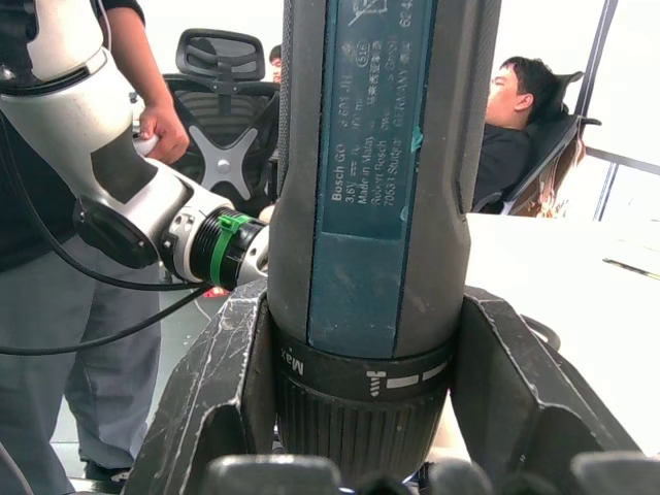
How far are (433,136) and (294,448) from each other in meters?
0.067

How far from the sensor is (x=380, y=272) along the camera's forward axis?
6.5 cm

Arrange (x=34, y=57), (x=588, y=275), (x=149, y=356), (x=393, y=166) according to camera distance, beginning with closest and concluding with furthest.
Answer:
(x=393, y=166)
(x=34, y=57)
(x=588, y=275)
(x=149, y=356)

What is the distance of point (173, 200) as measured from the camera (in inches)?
10.97

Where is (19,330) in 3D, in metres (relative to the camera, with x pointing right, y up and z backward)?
(-0.398, -0.108, -0.511)

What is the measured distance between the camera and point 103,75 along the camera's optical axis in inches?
9.20

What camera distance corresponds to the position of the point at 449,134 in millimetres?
62

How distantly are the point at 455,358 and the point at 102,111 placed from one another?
0.808 feet

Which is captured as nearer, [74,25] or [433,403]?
[433,403]

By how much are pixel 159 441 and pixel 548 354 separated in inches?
2.33

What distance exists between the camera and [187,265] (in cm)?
26.8

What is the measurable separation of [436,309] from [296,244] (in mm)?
26

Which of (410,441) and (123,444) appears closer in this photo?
(410,441)

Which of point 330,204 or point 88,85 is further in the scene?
point 88,85

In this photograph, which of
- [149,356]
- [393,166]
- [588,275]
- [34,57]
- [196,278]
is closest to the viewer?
[393,166]

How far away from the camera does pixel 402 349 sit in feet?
0.227

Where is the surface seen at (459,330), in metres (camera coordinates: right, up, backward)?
(0.025, -0.017, -0.079)

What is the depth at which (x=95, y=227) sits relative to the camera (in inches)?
10.47

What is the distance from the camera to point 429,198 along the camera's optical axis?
0.063 m

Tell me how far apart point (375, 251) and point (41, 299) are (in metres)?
0.600

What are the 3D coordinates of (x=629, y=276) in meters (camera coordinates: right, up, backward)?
(0.365, -0.039, -0.495)

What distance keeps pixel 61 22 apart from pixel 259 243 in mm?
155

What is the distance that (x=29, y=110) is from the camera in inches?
8.61
